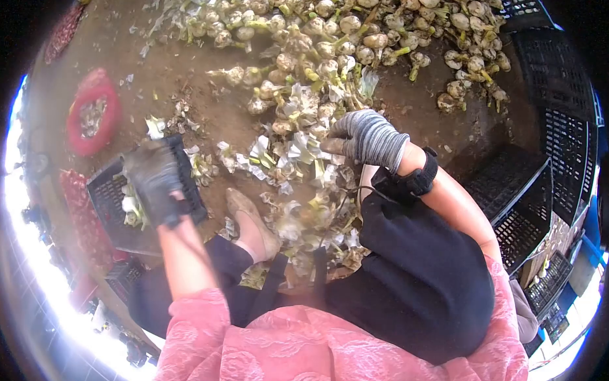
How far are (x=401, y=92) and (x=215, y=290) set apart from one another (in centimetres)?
57.0

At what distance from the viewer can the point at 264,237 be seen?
52.6 cm

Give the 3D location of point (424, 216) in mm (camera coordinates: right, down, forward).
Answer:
(158, 32, 230)

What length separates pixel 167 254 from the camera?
0.251 meters

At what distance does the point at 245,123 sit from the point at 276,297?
0.418 meters

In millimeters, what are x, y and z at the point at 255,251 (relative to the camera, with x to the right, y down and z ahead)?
(-127, 157, 491)

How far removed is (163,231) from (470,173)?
74.4cm

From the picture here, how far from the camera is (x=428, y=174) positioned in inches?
8.36

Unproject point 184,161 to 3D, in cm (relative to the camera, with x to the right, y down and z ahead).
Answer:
(-35.5, -9.0, 52.0)

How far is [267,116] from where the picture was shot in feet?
1.583

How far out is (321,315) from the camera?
205 millimetres

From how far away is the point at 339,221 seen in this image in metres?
0.541

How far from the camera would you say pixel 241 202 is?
53.1 cm

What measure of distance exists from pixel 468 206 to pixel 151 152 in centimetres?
52.6

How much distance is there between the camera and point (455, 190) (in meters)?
0.213

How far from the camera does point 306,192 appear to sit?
55.3cm

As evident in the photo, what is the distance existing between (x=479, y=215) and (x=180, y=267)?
1.470 feet

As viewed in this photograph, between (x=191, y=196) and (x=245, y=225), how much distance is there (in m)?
0.205
